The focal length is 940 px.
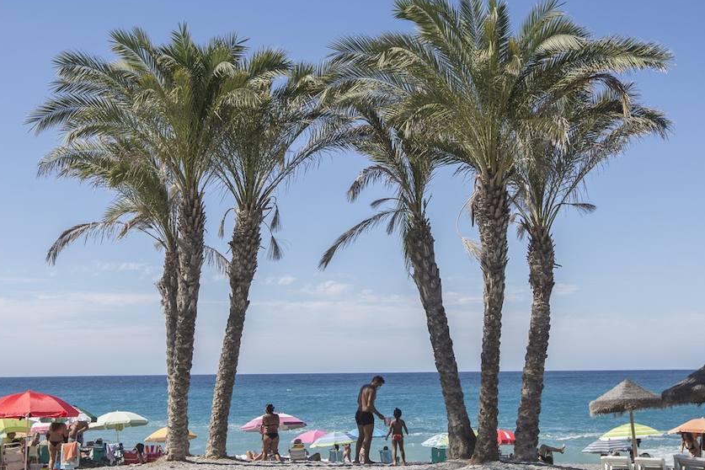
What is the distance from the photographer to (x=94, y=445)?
81.4 feet

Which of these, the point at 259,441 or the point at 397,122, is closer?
the point at 397,122

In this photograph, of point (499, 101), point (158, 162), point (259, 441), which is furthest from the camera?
point (259, 441)

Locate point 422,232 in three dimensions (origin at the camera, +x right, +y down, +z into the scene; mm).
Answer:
(1377, -48, 18451)

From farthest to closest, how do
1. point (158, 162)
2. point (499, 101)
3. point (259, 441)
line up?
point (259, 441) > point (158, 162) > point (499, 101)

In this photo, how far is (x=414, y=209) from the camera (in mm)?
18667

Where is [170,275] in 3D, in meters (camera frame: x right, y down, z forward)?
(-4.15, 0.90, 21.53)

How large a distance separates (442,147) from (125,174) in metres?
6.28

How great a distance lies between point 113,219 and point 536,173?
13.1 m

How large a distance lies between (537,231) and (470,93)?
122 inches

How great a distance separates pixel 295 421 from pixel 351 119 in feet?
39.0

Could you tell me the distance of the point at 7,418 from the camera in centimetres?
2066

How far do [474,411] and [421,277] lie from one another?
202 feet

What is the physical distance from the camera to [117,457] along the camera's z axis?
75.5 ft

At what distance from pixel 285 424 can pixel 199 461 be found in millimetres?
9451

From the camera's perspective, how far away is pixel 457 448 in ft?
59.5

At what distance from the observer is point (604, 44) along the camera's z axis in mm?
15869

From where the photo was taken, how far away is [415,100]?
16.3 meters

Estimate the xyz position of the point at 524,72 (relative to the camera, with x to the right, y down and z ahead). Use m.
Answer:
(3.02, -2.86, 16.31)

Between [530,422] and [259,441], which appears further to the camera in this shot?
[259,441]

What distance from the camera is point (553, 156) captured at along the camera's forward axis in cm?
1788

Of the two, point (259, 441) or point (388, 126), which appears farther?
point (259, 441)

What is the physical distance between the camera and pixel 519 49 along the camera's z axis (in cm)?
1620
